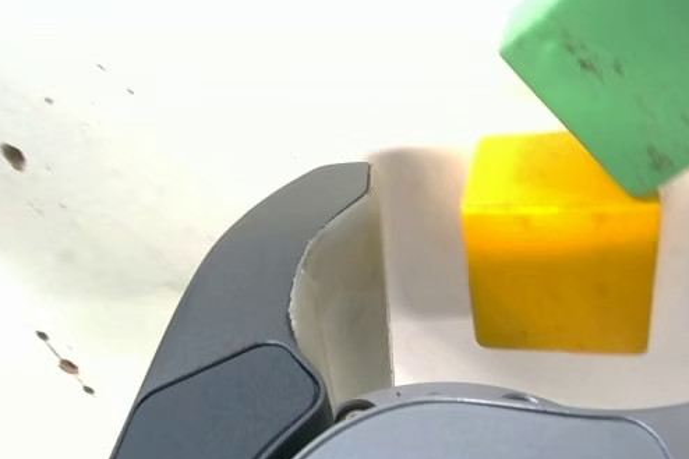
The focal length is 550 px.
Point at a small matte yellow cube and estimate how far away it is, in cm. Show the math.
Position in the image: (561, 243)
Opposite edges: (465, 236), (655, 245)
Size in the image = sqrt((655 - 465)**2 + (245 - 236)**2) = 190 px
Physical size ~ 3.9 cm
Distance from the camera = focal length * physical size / size in the image = 550 * 3.9 / 190 = 11.3 cm
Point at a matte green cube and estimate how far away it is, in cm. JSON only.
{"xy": [678, 31], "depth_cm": 8.9}
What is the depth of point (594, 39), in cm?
9.3
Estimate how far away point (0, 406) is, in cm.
30.7
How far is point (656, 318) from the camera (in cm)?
16.6
